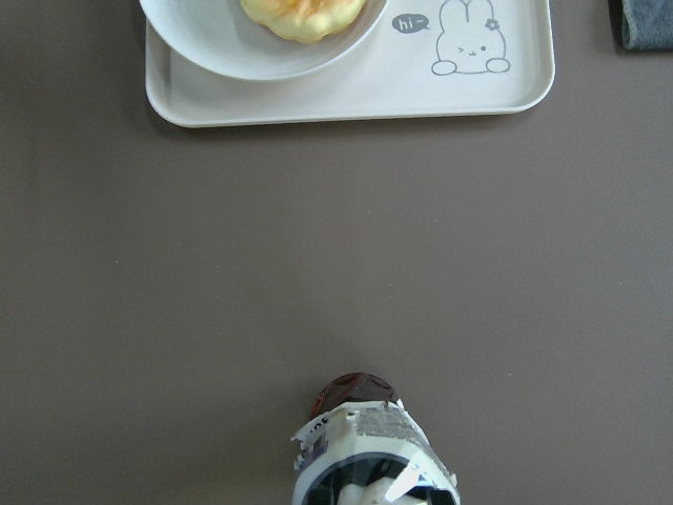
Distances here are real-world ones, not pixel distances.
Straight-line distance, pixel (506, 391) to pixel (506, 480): 61 millimetres.
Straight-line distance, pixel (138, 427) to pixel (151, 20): 295 millimetres.
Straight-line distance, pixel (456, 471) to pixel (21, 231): 367 millimetres.
